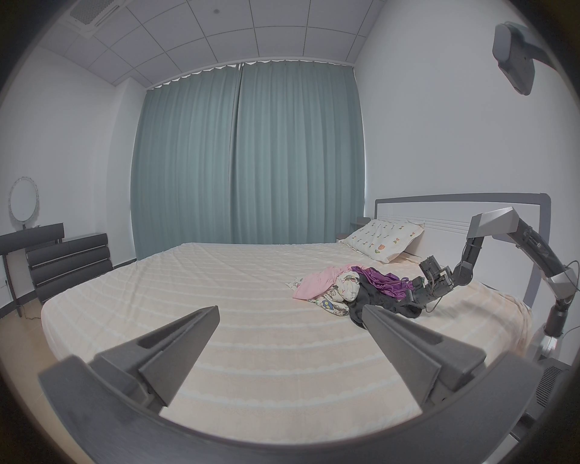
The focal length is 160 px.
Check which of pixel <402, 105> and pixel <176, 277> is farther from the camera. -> Pixel <402, 105> is the more distant one.
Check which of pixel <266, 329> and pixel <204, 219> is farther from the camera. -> Pixel <204, 219> is the more distant one.
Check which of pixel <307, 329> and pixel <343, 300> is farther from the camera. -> Pixel <343, 300> is the more distant one.
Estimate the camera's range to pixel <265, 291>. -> Roughly 63.2 centimetres.
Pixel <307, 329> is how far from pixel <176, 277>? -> The distance is about 70.7 centimetres.
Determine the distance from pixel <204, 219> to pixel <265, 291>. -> About 159.0 centimetres.
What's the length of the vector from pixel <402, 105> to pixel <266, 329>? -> About 176.6 centimetres, straight-line.
